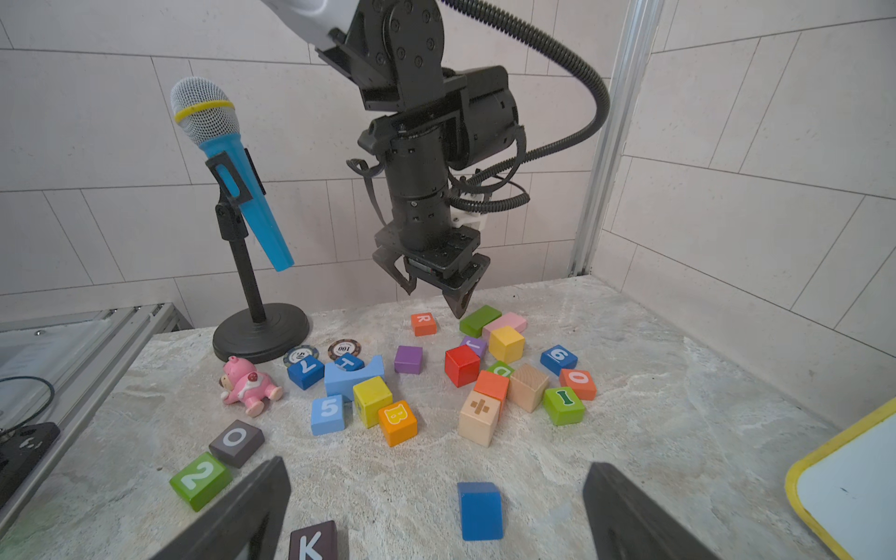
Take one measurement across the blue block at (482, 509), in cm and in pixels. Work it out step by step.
Actual size ≈ 3.1 cm
Opposite edges: (460, 512), (501, 508)
Size in the image = √((501 − 460)² + (512 − 508)²) = 41 px
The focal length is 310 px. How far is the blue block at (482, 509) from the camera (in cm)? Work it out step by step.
Distance = focal length × actual size / size in the image = 310 × 3.1 / 41 = 23.4 cm
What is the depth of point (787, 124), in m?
0.349
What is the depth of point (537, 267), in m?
0.656
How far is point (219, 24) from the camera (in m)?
0.382
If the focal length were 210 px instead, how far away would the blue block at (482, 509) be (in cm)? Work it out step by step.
Distance = focal length × actual size / size in the image = 210 × 3.1 / 41 = 15.9 cm
